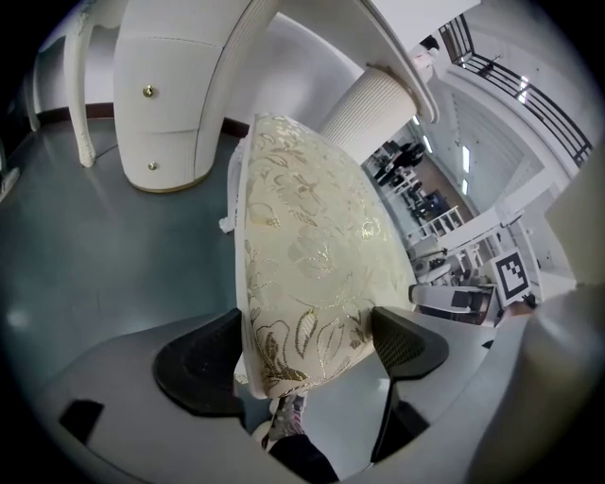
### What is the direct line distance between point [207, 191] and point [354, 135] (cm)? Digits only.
62

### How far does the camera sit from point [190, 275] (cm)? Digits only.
33

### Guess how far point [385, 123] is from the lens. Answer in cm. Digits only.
42

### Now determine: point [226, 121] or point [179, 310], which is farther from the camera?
point [226, 121]

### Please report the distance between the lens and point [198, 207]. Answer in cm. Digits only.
42

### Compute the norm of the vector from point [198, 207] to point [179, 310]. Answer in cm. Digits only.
34

